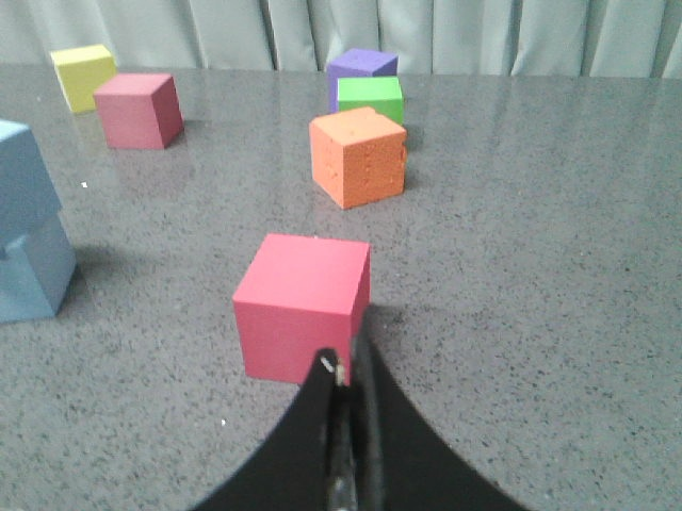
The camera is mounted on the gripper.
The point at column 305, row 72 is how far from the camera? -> 73.9 centimetres
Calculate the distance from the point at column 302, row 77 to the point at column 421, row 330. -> 50.0 centimetres
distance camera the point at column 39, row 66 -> 79.2 centimetres
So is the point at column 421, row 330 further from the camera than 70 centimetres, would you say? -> nope
